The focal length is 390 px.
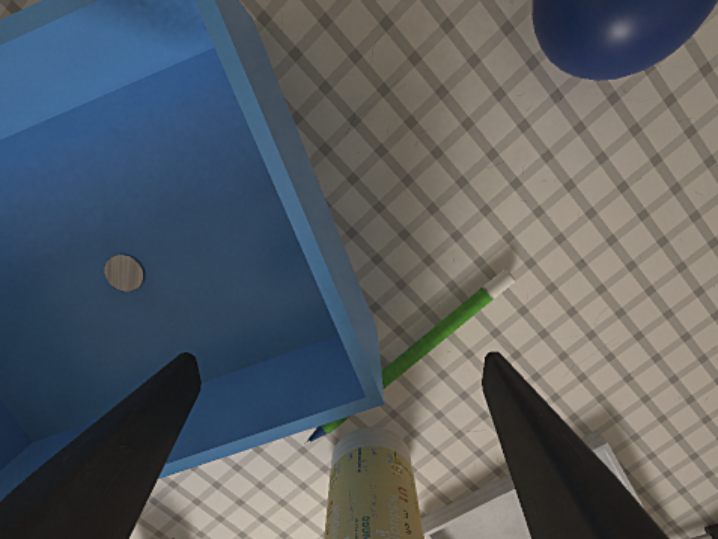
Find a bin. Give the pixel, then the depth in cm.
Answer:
(167, 191), 17.9 cm

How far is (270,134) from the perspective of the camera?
114mm

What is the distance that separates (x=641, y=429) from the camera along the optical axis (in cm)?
21.7

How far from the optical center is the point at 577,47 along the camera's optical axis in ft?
0.43

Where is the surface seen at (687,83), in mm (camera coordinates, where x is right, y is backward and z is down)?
(143, -168, -81)

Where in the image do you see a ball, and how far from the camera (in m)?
(617, 24), 0.119 m

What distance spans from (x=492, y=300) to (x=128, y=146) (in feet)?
0.60

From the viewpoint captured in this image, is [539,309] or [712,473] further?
[712,473]

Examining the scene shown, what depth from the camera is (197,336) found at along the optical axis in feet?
0.65

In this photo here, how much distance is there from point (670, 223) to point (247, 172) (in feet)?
0.66

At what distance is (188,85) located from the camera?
6.54 inches

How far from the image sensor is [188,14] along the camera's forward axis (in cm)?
12.9

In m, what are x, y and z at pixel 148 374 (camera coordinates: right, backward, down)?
(-0.109, -0.205, 0.054)

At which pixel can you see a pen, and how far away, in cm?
[434, 338], 19.3 cm

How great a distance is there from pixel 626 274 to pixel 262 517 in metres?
0.24

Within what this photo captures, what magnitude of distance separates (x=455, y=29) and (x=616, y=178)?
99mm

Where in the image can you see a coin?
(125, 273)

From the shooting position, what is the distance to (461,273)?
0.630ft

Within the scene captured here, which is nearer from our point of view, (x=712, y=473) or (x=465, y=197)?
(x=465, y=197)

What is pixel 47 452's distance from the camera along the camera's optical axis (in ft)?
0.65
